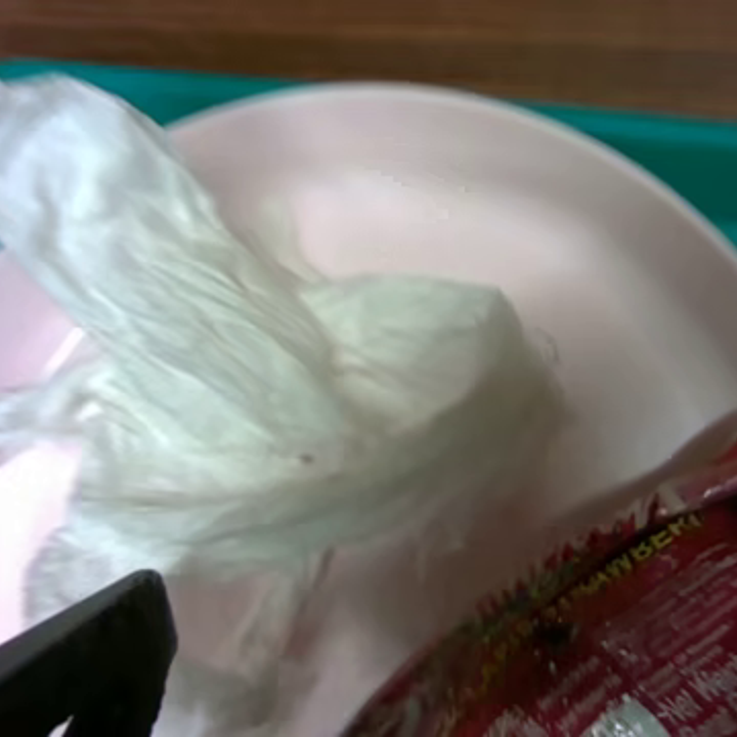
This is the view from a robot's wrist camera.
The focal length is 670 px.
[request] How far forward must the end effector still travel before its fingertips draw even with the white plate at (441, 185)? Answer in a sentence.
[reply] The forward offset of the white plate at (441, 185) from the gripper's fingertips along the gripper's axis is 0.065 metres.
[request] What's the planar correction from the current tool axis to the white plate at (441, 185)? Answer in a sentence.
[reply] The in-plane displacement from the gripper axis to the white plate at (441, 185) amounts to 0.006 metres to the left and 0.049 metres up.
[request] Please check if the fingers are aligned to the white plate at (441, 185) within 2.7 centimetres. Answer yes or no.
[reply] no
